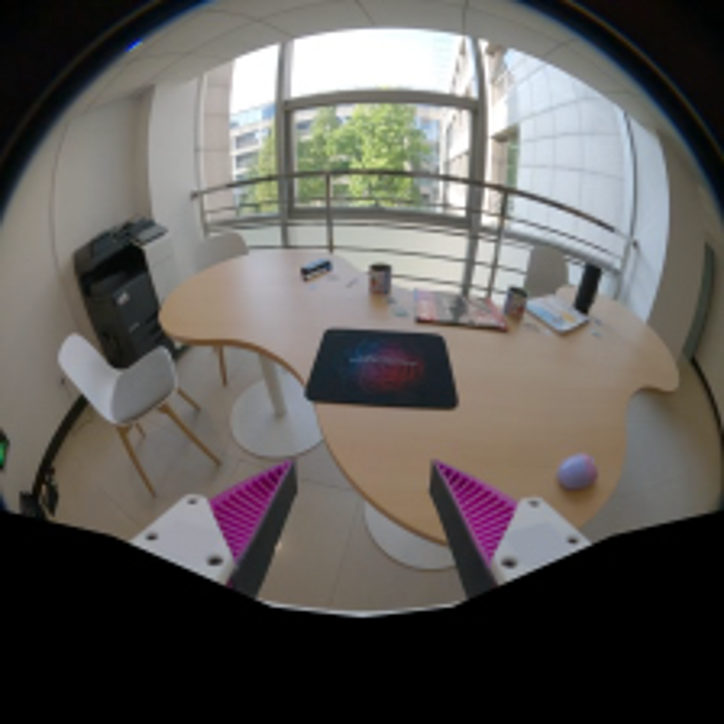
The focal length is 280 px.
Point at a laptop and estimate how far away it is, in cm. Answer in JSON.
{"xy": [557, 315], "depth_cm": 80.5}
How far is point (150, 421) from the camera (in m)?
1.345
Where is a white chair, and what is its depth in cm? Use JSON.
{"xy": [127, 386], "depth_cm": 93.5}
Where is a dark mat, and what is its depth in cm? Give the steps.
Location: (386, 370)
Edge pixels: (316, 364), (451, 373)
Size in pixels = sqrt((451 - 316)**2 + (373 - 364)**2) = 135 px
Physical size ~ 29.3 cm
Distance = focal length * physical size / size in pixels = 280 * 29.3 / 135 = 60.8 cm
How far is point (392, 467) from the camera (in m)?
0.419
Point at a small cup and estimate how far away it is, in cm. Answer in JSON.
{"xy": [383, 286], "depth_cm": 86.4}
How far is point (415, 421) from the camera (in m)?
0.490
